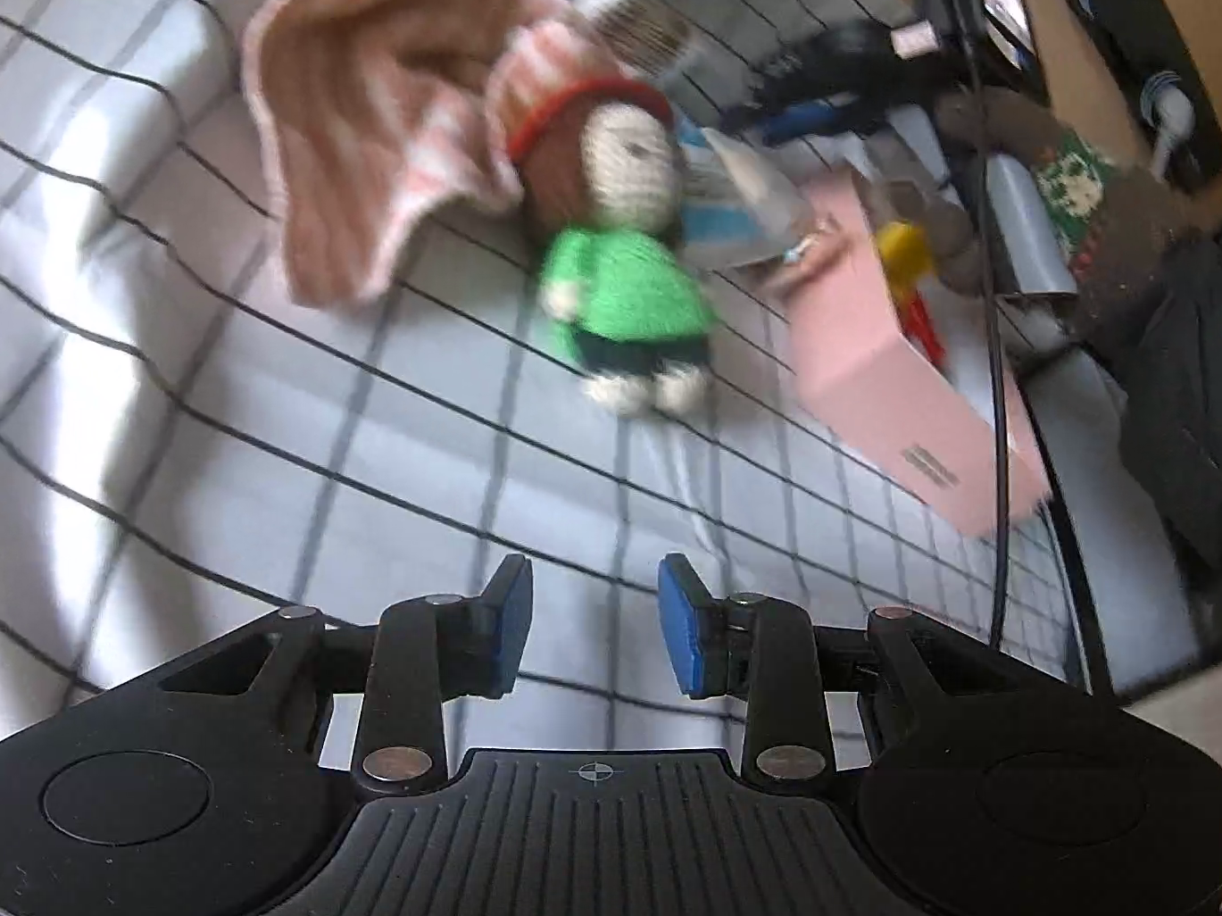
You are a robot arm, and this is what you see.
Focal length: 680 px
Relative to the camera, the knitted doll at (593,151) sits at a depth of 23.0 centimeters.
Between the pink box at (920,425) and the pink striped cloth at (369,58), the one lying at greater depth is the pink box.
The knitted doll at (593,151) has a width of 5.5 centimeters.
